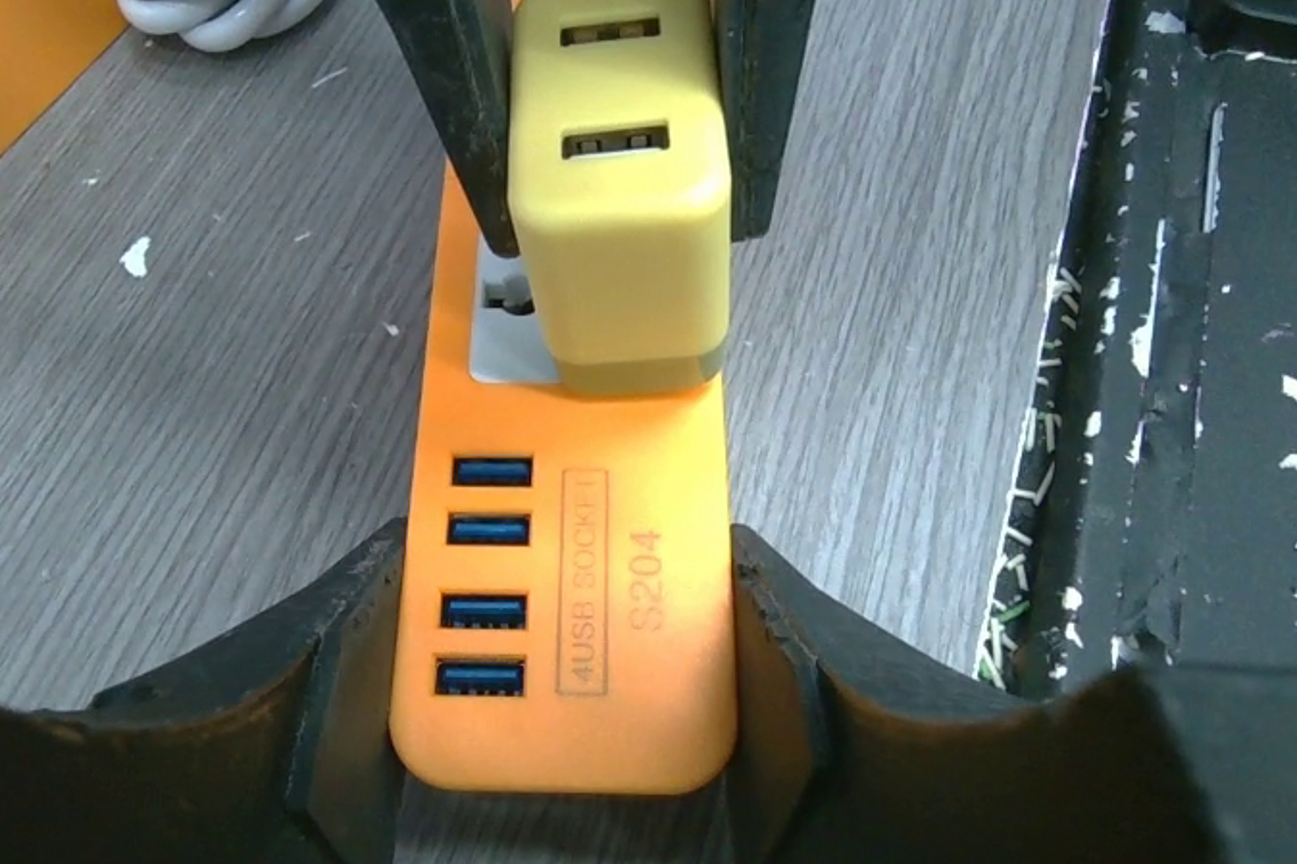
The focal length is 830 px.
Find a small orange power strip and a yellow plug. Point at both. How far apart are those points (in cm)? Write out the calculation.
Small orange power strip: at (562, 693), depth ≈ 11.3 cm
Yellow plug: at (620, 158), depth ≈ 9.4 cm
Gap in the image plane ≈ 6.7 cm
Depth gap = 11.3 − 9.4 = 1.9 cm
Total distance = √(gap in the image plane² + depth gap²) = √(6.7² + 1.9²) = 7.0 cm
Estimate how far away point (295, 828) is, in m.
0.080
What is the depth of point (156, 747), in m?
0.054
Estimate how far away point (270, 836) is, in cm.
7.4
